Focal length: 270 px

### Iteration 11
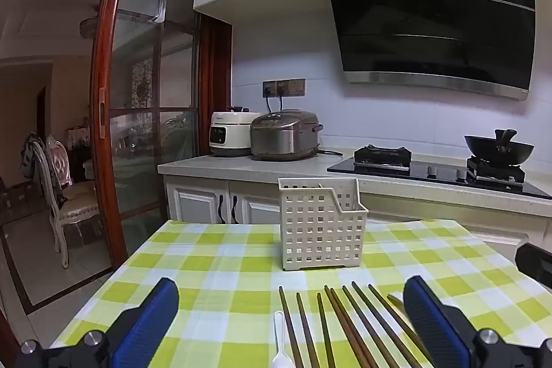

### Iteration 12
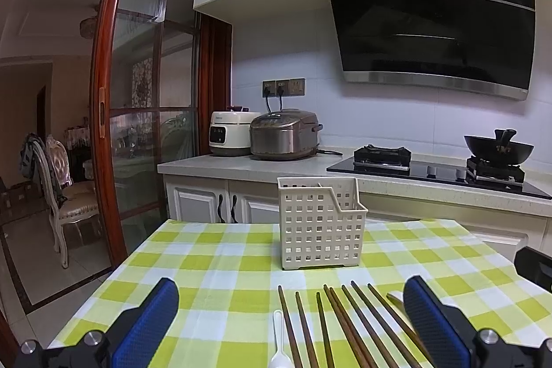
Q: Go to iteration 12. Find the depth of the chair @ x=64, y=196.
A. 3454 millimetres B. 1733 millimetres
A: B.
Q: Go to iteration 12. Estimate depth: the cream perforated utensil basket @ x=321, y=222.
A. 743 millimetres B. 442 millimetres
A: B.
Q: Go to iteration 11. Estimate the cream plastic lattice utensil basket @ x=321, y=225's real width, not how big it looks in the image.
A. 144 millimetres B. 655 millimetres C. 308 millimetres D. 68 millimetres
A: A.
